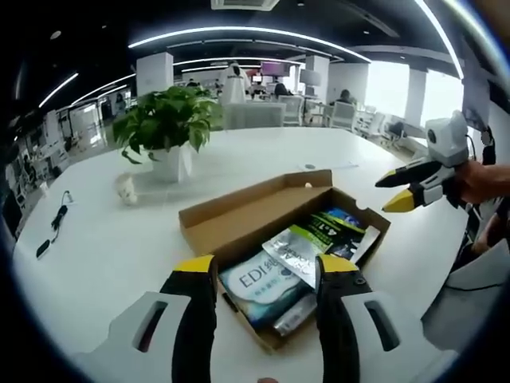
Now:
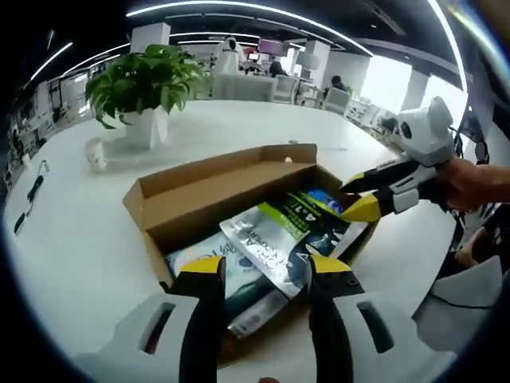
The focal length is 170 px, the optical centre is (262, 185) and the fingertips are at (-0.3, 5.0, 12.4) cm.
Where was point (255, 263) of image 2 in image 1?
[294, 272]
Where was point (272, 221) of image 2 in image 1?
[302, 238]
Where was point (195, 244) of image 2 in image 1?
[243, 262]
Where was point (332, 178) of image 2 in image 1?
[346, 197]
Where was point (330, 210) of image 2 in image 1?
[347, 224]
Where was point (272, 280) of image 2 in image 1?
[309, 283]
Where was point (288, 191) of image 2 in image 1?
[311, 212]
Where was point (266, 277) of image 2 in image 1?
[304, 281]
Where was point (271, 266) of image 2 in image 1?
[307, 273]
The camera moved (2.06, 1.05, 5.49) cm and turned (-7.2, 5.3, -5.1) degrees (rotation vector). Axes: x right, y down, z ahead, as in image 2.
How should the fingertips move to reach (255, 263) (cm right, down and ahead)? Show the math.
Same point in image 1: (294, 272)
Lens distortion: too large to triangulate
Depth ≈ 16.0 cm
Right of the camera ≈ -0.7 cm
Down from the camera ≈ 8.0 cm
From the fingertips = (right, down, depth) − fingertips = (-0.7, 8.0, 16.0) − (-0.3, 5.0, 12.4) = (-0.4, 3.0, 3.6) cm
Would the fingertips close on that exact spot? no
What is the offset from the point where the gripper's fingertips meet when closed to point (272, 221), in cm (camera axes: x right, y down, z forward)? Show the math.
Same point in image 1: (302, 238)
Lens distortion: too large to triangulate
Depth ≈ 21.0 cm
Right of the camera ≈ 1.3 cm
Down from the camera ≈ 4.6 cm
From the fingertips = (right, down, depth) − fingertips = (1.3, 4.6, 21.0) − (-0.3, 5.0, 12.4) = (1.6, -0.4, 8.6) cm
Would the fingertips close on that exact spot? no
